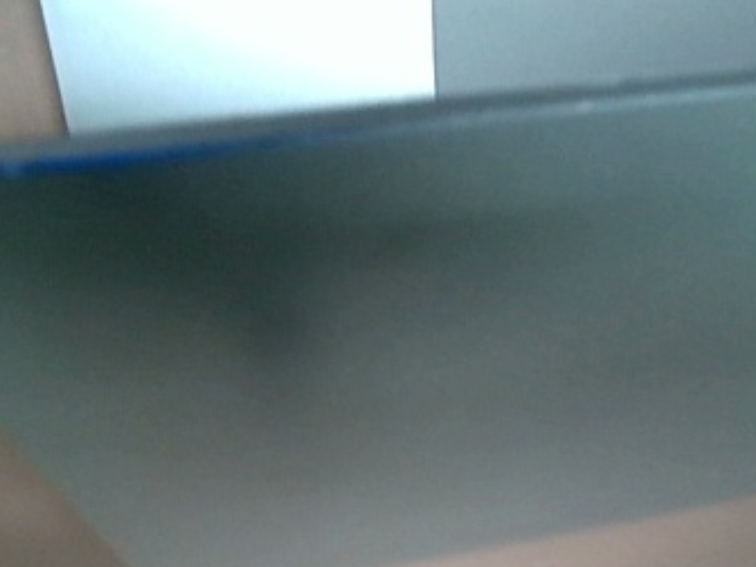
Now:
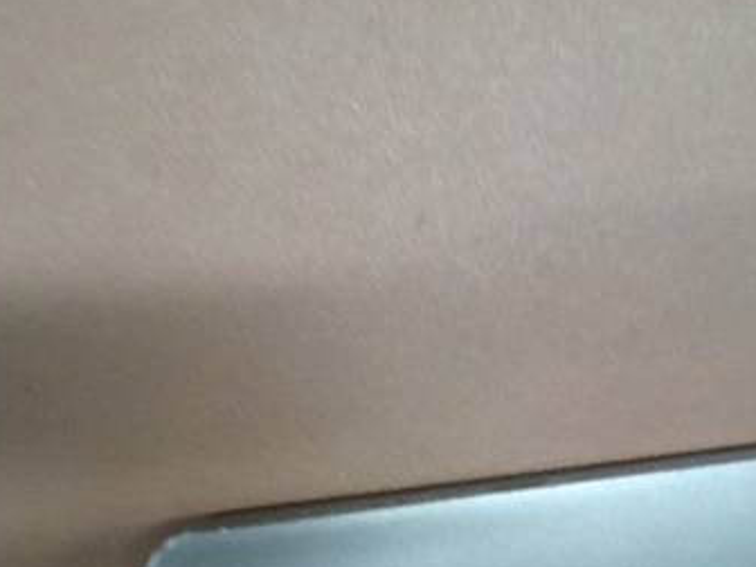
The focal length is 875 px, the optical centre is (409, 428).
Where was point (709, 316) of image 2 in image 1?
out of view
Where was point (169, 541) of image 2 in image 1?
out of view
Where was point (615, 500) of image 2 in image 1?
out of view
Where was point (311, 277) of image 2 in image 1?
out of view
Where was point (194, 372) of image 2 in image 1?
out of view
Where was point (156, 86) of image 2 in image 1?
out of view
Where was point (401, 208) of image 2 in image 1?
out of view
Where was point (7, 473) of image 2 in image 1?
out of view
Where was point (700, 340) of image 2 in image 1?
out of view
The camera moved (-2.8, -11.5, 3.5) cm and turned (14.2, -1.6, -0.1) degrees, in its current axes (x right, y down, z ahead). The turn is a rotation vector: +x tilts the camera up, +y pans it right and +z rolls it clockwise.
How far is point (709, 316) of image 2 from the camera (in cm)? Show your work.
Same point in image 1: out of view, so can't triangulate
Depth by eye ≈ 17.5 cm
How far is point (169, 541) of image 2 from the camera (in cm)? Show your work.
Same point in image 1: out of view, so can't triangulate
Depth by eye ≈ 15.5 cm
